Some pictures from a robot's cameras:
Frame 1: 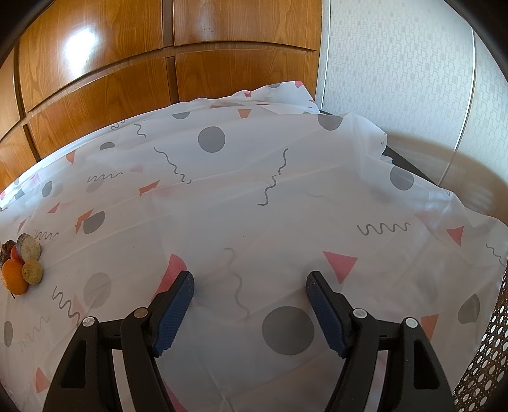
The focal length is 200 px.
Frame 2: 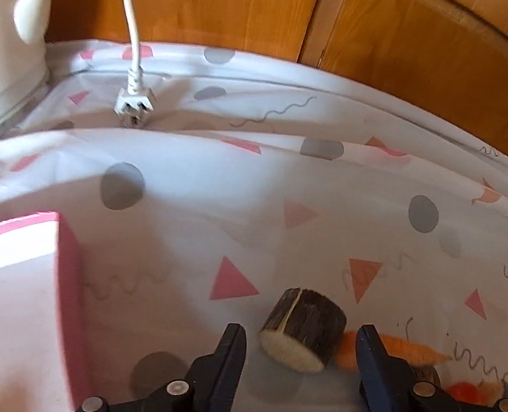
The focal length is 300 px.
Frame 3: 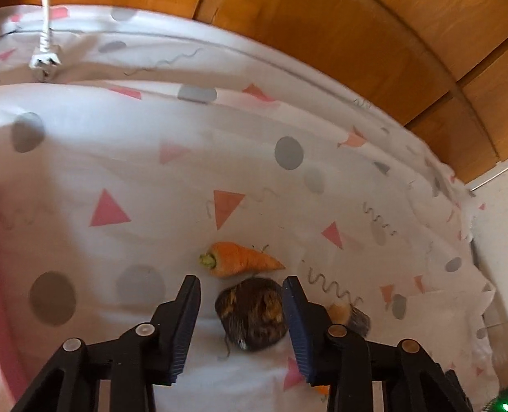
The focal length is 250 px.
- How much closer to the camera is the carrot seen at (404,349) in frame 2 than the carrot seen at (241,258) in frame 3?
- 0.037 metres.
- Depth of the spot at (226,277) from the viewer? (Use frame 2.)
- 0.148 metres.
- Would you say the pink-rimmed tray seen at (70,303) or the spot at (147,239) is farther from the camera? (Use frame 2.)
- The spot at (147,239).
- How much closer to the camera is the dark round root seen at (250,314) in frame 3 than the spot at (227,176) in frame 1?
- 0.059 metres.
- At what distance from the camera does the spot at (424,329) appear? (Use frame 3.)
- 0.220 metres.
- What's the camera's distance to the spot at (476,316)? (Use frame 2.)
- 0.155 metres.
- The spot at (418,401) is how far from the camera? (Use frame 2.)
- 0.051 metres.
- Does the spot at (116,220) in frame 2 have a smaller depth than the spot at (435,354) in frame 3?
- Yep.
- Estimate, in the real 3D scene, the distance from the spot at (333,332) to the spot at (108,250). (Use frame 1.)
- 0.161 metres.
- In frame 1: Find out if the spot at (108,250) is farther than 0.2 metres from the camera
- Nope.
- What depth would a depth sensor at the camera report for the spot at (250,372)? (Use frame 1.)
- 0.075 metres.
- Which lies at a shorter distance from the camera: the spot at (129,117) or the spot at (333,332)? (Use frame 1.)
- The spot at (333,332).
